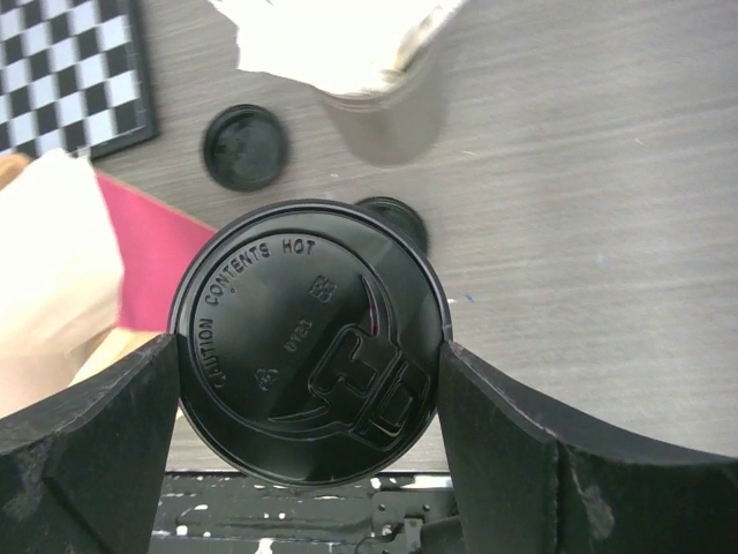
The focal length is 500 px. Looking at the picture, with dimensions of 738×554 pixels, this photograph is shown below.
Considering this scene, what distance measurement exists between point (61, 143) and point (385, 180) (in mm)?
383

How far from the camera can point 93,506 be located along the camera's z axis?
0.267 ft

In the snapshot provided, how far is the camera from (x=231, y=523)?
19.37 inches

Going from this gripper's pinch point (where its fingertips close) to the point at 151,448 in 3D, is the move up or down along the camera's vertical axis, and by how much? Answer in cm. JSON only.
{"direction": "down", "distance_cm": 2.0}

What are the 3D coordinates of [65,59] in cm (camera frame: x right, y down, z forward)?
(-36.1, -25.9, 55.8)

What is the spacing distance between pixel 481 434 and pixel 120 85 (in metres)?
0.59

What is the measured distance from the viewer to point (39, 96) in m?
0.56

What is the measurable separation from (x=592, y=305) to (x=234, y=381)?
1.277 ft

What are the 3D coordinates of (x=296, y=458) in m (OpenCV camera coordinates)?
(-0.020, 0.051, 0.138)

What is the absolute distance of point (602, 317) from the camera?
0.45 meters

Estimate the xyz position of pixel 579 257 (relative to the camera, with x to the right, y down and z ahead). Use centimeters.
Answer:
(18.3, -1.7, 45.8)

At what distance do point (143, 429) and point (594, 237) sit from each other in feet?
1.42

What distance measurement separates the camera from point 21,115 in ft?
1.84

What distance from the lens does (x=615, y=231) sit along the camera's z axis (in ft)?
1.49

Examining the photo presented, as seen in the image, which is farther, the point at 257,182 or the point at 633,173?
the point at 257,182

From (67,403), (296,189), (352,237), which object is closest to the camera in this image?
(67,403)

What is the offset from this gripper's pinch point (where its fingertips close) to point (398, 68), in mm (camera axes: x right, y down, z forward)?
(37, -156, 183)

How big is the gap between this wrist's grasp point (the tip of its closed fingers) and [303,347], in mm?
6

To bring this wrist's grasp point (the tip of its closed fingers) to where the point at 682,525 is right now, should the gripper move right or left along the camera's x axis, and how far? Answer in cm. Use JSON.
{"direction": "right", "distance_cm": 5.1}

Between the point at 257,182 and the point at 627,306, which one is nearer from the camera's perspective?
the point at 627,306

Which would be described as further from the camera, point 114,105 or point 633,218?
point 114,105

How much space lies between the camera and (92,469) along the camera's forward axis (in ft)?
0.27

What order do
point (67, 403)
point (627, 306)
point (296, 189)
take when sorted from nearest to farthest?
point (67, 403) → point (627, 306) → point (296, 189)

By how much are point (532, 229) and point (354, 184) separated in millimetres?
172

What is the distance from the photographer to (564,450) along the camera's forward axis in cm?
7.2

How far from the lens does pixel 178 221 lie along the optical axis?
1.149 feet

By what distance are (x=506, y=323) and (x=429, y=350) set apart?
1.106 ft
